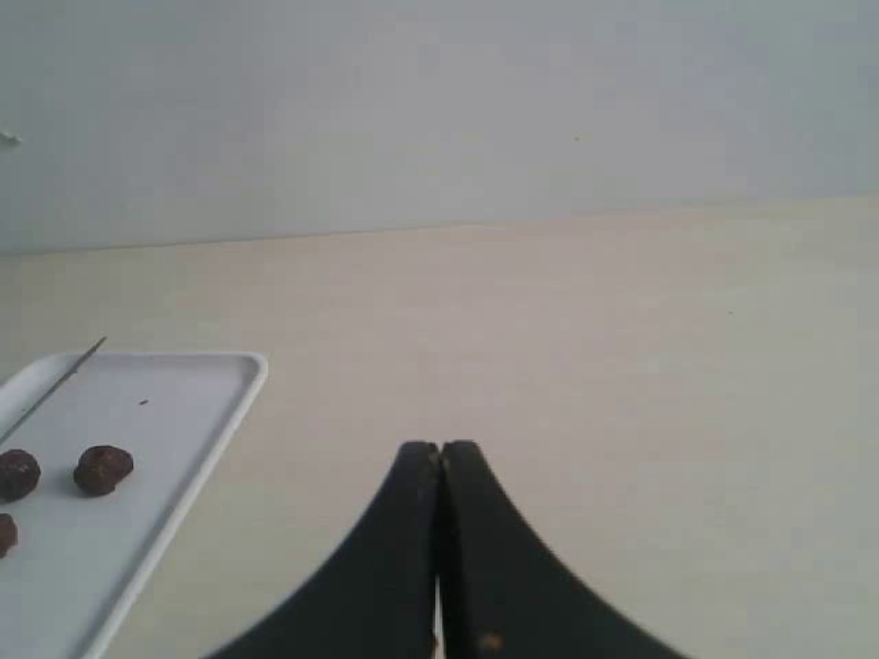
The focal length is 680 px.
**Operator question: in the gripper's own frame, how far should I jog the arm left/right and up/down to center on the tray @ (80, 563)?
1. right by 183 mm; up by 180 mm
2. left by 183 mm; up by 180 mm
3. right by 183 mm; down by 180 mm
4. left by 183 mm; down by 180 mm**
4.

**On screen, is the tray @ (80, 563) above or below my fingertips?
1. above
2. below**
2.

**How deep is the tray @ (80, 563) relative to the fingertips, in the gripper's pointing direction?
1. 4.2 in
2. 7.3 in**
2.

